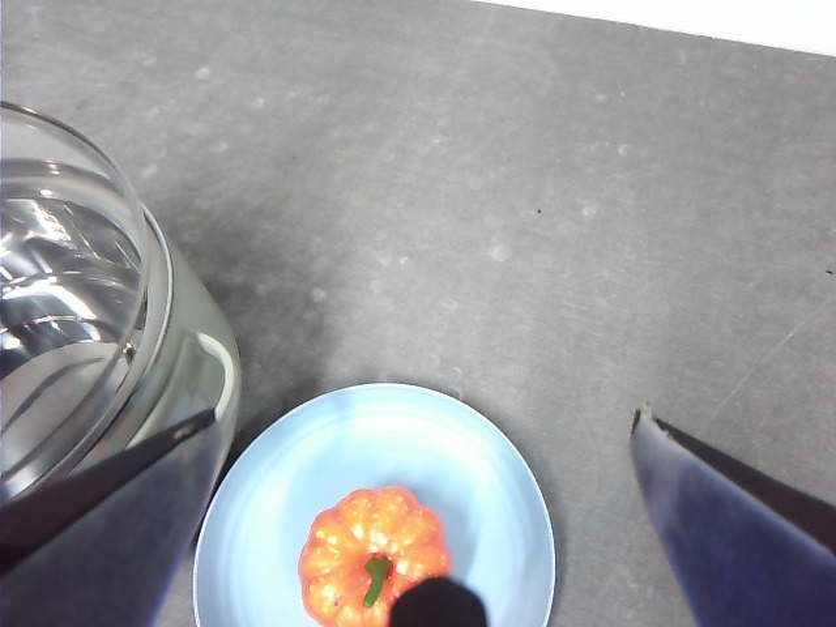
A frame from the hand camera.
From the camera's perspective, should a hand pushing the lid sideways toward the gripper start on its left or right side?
left
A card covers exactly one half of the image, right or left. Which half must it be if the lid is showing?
right
